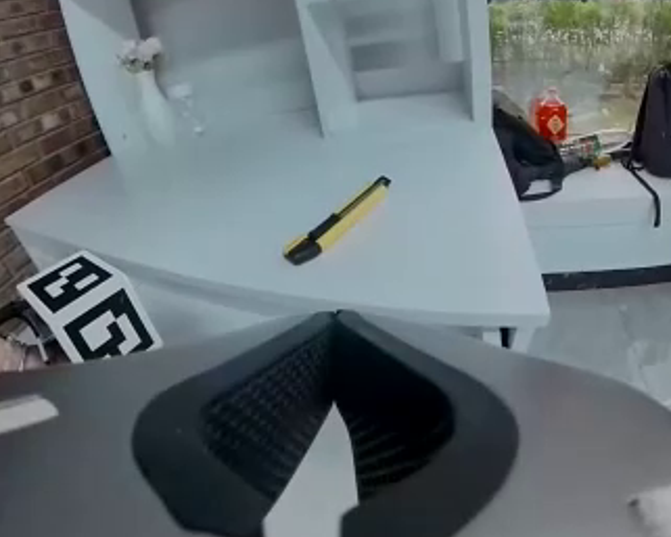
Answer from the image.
### pixel (88, 84) or the utility knife seen at (337, 216) nearer to camera
Tell me briefly.
The closer one is the utility knife seen at (337, 216).

### Which is at less depth: pixel (373, 310) or pixel (594, 258)? Tell me briefly.
Pixel (373, 310) is closest.

### Between pixel (308, 97) and pixel (318, 44), which is at greater depth? Tell me briefly.
Pixel (308, 97), by depth.

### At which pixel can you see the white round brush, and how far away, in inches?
I'd need a view that shows the white round brush, and this one doesn't.

